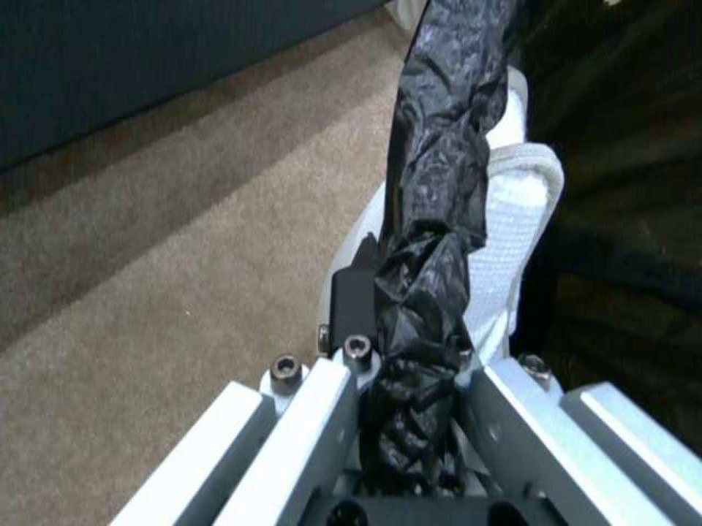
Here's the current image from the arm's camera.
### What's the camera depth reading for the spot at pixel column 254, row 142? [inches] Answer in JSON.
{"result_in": 24}

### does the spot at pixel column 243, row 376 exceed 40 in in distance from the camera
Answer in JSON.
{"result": false}

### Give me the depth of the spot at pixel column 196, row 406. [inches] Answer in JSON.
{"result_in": 16}

